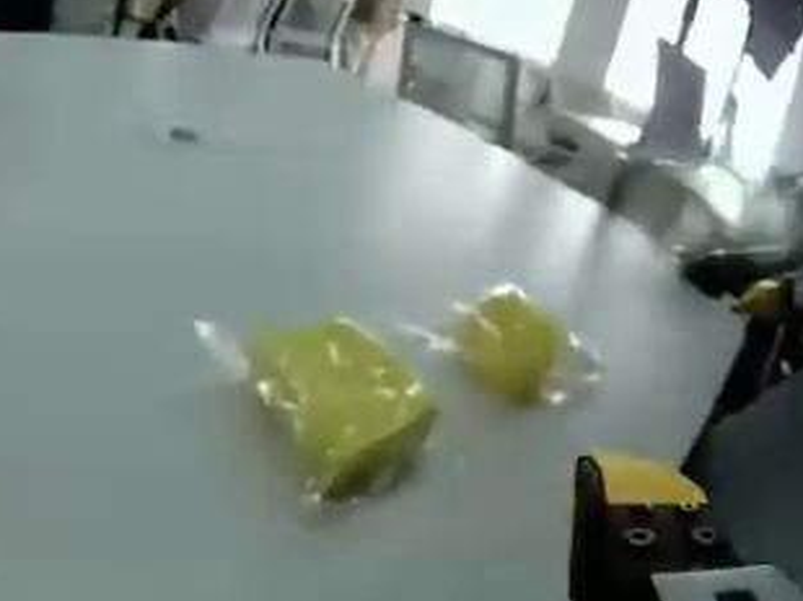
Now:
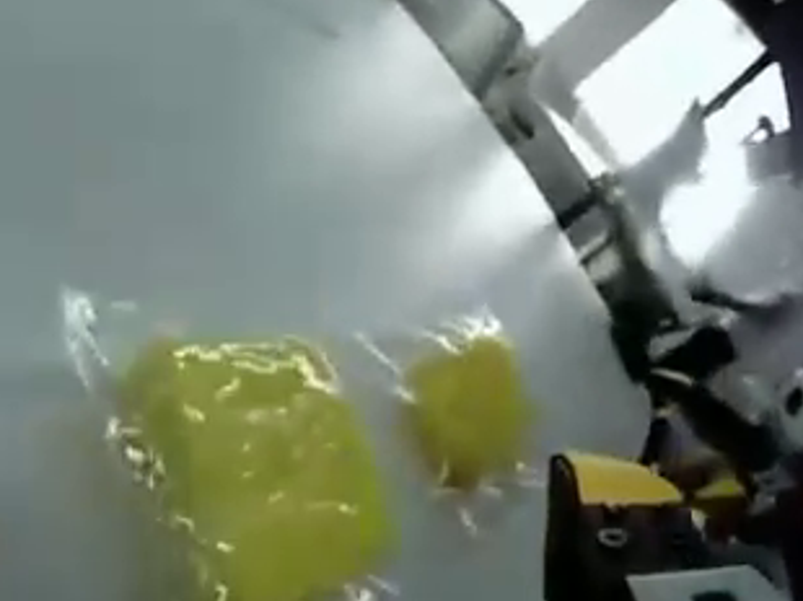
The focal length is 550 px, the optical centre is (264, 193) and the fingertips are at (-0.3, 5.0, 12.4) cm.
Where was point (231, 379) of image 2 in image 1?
[309, 339]
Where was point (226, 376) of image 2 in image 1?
[306, 338]
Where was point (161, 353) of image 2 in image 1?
[267, 334]
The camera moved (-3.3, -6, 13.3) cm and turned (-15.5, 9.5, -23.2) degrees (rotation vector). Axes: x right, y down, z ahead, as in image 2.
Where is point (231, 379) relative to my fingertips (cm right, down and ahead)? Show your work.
In image 1: (309, 339)
Lens distortion: small
With the camera's turn undone = (309, 339) rotated by (15.5, -9.5, 23.2) degrees = (189, 179)
Disparity in y = 179 - 379 = -200 px
Pixels from centre = 179 - 193 = -14 px
Depth = (focal length * move down - pixels from centre * move ahead) / disparity = (550 * (-6) - (-14) * 13.3) / (-200) = (-3300 - (-186.2)) / (-200) = -3113.8 / (-200) = 15.6 cm
Right of the camera: about -1.0 cm
Down from the camera: about 5.5 cm
Offset = (right, down, depth) - fingertips = (-1.0, 5.5, 15.6) - (-0.3, 5.0, 12.4) = (-0.7, 0.5, 3.2) cm
Would closing now pinch that exact spot? no
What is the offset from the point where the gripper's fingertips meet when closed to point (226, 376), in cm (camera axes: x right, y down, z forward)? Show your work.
In image 1: (306, 338)
Lens distortion: small
With the camera's turn undone = (306, 338) rotated by (15.5, -9.5, 23.2) degrees = (187, 177)
Disparity in y = 177 - 376 = -199 px
Pixels from centre = 177 - 193 = -16 px
Depth = (focal length * move down - pixels from centre * move ahead) / disparity = (550 * (-6) - (-16) * 13.3) / (-199) = (-3300 - (-212.8)) / (-199) = -3087.2 / (-199) = 15.5 cm
Right of the camera: about -1.1 cm
Down from the camera: about 5.4 cm
Offset = (right, down, depth) - fingertips = (-1.1, 5.4, 15.5) - (-0.3, 5.0, 12.4) = (-0.8, 0.4, 3.1) cm
Would closing now pinch that exact spot? no
